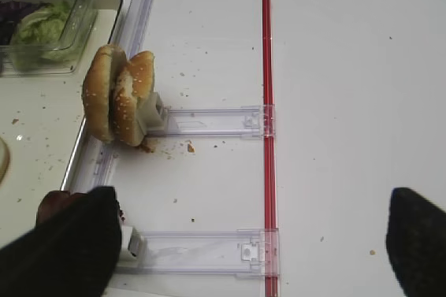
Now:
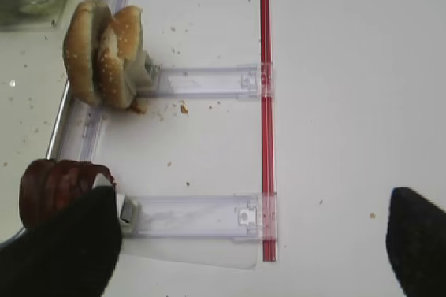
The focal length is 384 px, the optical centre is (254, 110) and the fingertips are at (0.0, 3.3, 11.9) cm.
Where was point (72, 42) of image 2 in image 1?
[91, 82]
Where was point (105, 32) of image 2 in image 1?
[121, 75]
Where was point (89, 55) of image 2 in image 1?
[106, 94]
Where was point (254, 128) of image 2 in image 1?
[256, 166]
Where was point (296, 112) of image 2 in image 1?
[297, 151]
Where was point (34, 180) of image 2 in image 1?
[50, 209]
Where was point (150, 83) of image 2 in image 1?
[160, 123]
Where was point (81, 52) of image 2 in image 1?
[99, 91]
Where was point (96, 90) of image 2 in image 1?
[110, 127]
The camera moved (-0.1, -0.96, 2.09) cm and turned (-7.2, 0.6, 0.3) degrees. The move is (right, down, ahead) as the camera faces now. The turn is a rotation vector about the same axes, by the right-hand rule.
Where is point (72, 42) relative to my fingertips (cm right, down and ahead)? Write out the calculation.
Match in image 1: (91, 82)
Lens distortion: small
Corrected for the turn = (91, 82) rotated by (7.2, -0.6, -0.3) degrees = (83, 33)
Parallax in x = 83 - 72 = 11 px
Pixels from centre = 83 - 254 = -171 px
Depth = (focal length * move right - pixels from centre * move ahead) / parallax = (384 * (-0.1) - (-171) * 2.09) / 11 = (-38.4 - (-357.39)) / 11 = 318.99 / 11 = 29.0 cm
Right of the camera: about -13.6 cm
Down from the camera: about -5.0 cm
From the fingertips = (right, down, depth) - fingertips = (-13.6, -5.0, 29.0) - (0.0, 3.3, 11.9) = (-13.6, -8.3, 17.1) cm
Between the fingers? no
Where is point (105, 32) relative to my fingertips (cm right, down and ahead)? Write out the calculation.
Match in image 1: (121, 75)
Lens distortion: small
Corrected for the turn = (121, 75) rotated by (7.2, -0.6, -0.3) degrees = (113, 26)
Parallax in x = 113 - 105 = 8 px, too small to triangulate
Depth: about 31.8 cm
Right of the camera: about -12.2 cm
Down from the camera: about -6.4 cm
From the fingertips = (right, down, depth) - fingertips = (-12.2, -6.4, 31.8) - (0.0, 3.3, 11.9) = (-12.2, -9.7, 19.9) cm
Between the fingers? no
